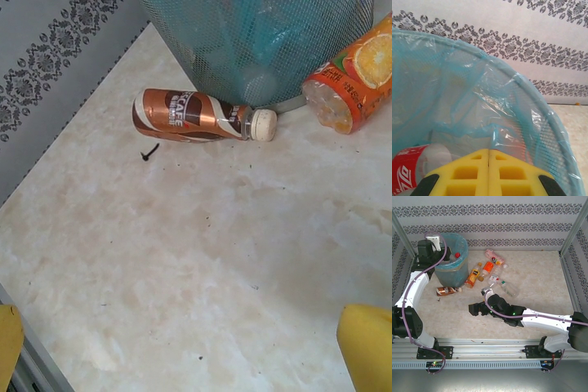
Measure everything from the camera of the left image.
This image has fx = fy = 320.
- side shift to align with the orange bottle at (x=370, y=69): right by 15.9 cm
- side shift to align with the brown bottle at (x=190, y=114): right by 1.4 cm
- side shift to align with the small black screw at (x=147, y=156): left by 3.9 cm
- fingertip approach offset of the orange bottle at (x=370, y=69): 21.3 cm
- the brown bottle at (x=190, y=114) approach depth from the fingertips: 28.2 cm
- the brown bottle at (x=190, y=114) vertical alignment error from the gripper axis, hand camera: up by 0.4 cm
